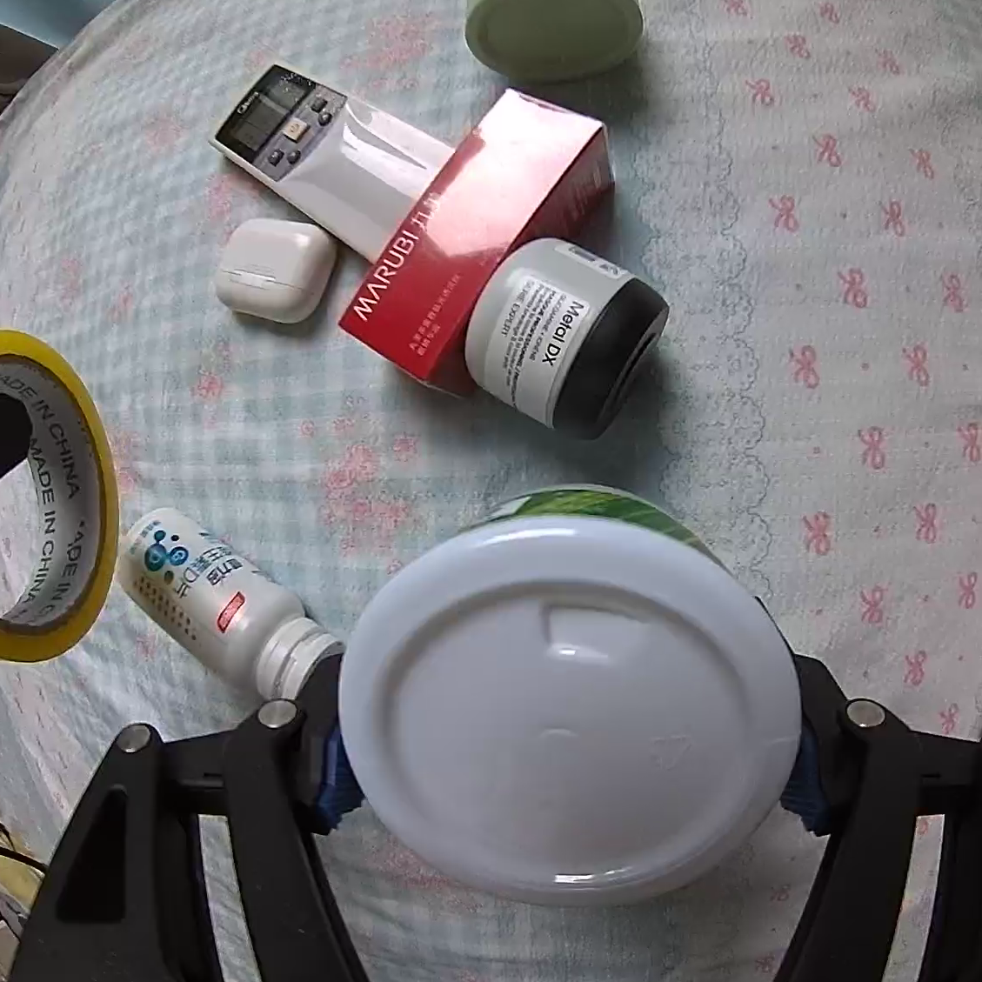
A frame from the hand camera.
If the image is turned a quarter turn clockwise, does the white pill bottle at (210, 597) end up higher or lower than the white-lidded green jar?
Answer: higher
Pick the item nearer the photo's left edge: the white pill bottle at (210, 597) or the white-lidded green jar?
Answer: the white pill bottle
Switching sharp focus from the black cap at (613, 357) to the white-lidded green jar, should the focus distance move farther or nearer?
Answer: nearer
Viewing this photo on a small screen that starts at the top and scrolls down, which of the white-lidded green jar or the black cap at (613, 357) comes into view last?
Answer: the white-lidded green jar
